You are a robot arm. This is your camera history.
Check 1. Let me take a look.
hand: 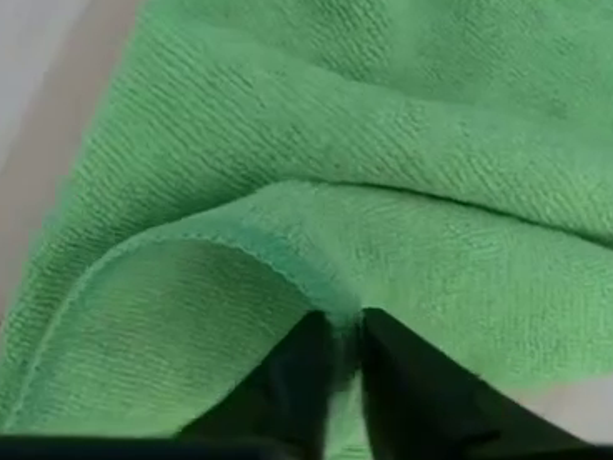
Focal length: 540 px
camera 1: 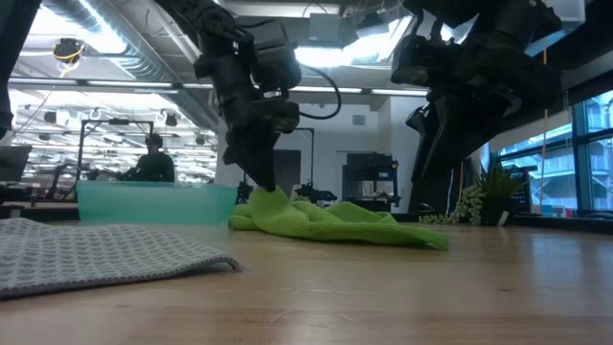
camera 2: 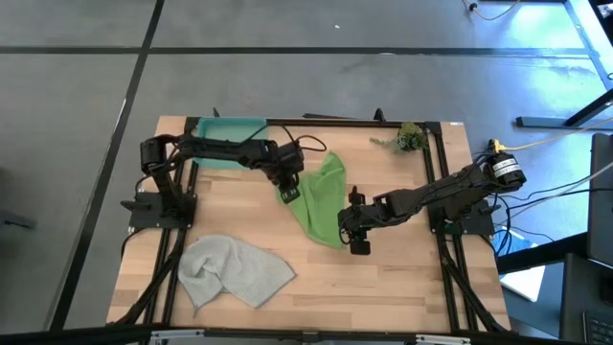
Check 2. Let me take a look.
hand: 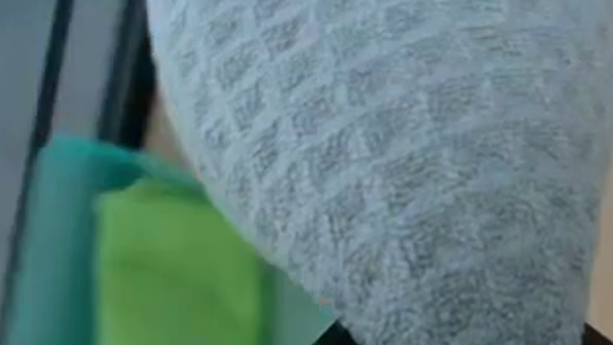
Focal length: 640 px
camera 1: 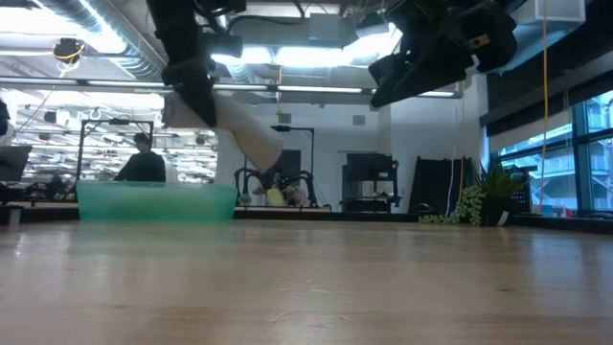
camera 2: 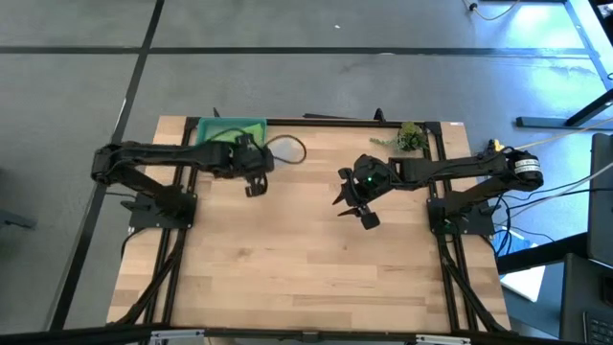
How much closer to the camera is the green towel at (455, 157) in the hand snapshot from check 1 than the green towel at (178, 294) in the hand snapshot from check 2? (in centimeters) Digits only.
16.6
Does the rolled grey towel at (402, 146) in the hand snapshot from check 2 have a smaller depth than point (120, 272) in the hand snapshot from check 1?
Yes
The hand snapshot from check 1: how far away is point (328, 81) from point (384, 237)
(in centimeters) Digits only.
4.1
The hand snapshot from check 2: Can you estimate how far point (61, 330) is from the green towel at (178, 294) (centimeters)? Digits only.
7.4
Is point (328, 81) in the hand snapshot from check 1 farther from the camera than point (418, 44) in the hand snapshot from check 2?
Yes
